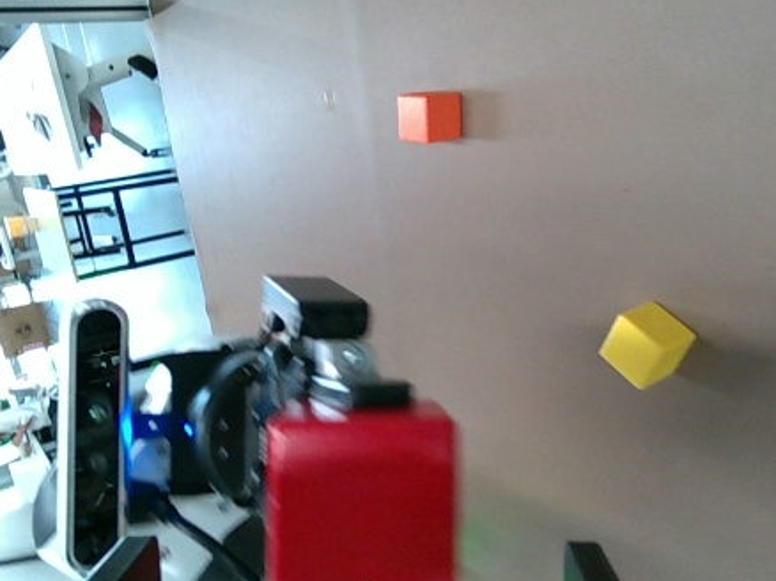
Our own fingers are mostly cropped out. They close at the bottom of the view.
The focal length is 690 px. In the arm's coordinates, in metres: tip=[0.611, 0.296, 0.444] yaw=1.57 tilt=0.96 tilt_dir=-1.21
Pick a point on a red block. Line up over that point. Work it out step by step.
Red block: at (362, 503)
Spot straight below the gripper: (408, 536)
Gap right in the picture ≈ -0.010 m
Gap up in the picture ≈ 0.008 m
Picture right, in the arm's axes = (cos(yaw), sin(yaw)) = (cos(1.57), sin(1.57)) = (0.001, 1.000)
Picture up, in the arm's axes = (-sin(yaw), cos(yaw)) = (-1.000, 0.001)
Move = gap right · picture right + gap up · picture up = -0.010 · (0.001, 1.000) + 0.008 · (-1.000, 0.001) = (-0.008, -0.010) m
New position = tip + move = (0.611, 0.296) + (-0.008, -0.010) = (0.603, 0.286) m
Distance to move = √((-0.008)² + (-0.010)²) = 0.013 m
Lined up already (within 0.02 m)? 0.013 < 0.02, so yes
